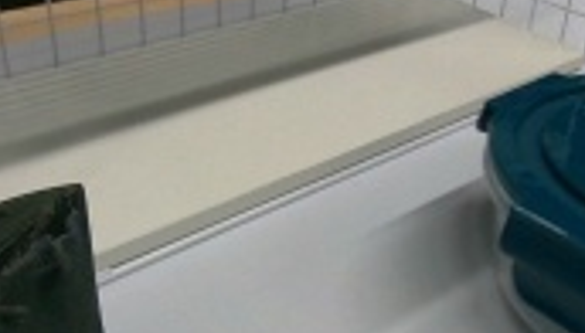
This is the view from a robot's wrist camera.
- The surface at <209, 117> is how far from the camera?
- Roughly 37.3 centimeters from the viewpoint.
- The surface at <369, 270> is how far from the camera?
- Roughly 29.9 centimeters from the viewpoint.
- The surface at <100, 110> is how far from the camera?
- Roughly 37.6 centimeters from the viewpoint.
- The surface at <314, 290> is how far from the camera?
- Roughly 28.8 centimeters from the viewpoint.
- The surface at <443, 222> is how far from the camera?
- Roughly 32.9 centimeters from the viewpoint.
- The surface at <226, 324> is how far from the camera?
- Roughly 27.2 centimeters from the viewpoint.
